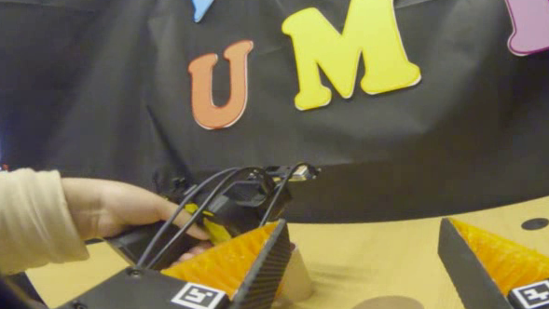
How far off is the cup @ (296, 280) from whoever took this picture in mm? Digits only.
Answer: 413
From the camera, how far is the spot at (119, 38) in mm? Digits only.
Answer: 1220
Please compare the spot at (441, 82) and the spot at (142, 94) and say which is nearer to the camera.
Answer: spot at (441, 82)
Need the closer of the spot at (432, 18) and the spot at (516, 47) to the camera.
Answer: spot at (516, 47)
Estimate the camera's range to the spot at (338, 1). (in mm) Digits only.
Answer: 702
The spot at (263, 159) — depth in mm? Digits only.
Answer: 871
